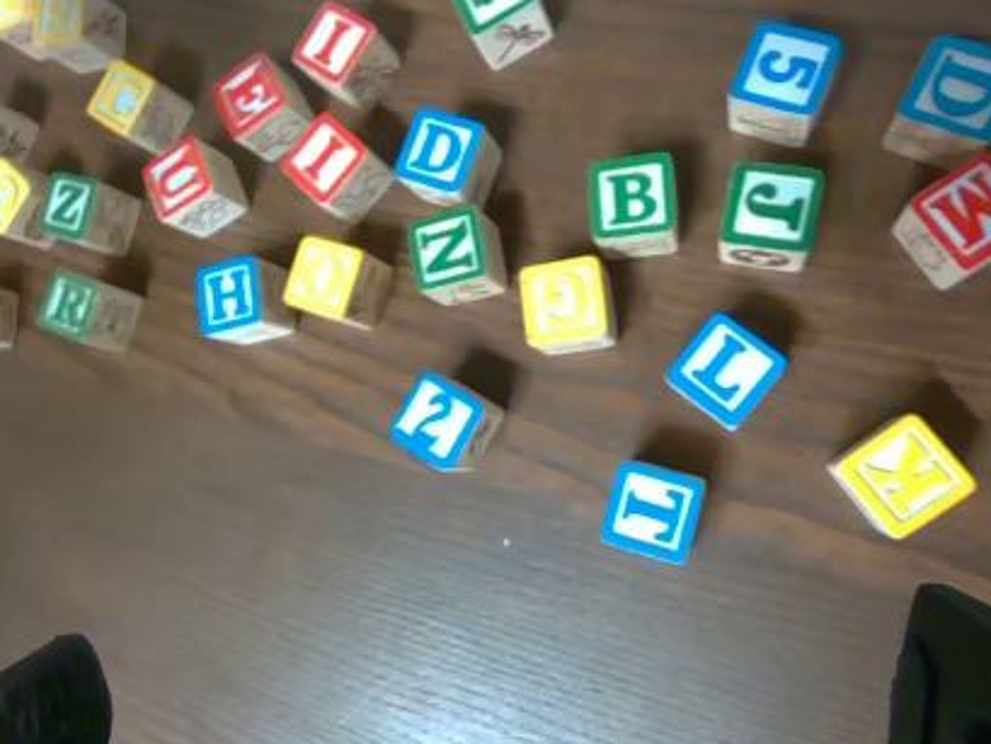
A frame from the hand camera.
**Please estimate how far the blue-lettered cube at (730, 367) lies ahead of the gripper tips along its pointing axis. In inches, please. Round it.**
7 in

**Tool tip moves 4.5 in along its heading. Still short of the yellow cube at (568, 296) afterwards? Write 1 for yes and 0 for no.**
1

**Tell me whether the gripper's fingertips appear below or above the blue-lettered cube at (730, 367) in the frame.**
below

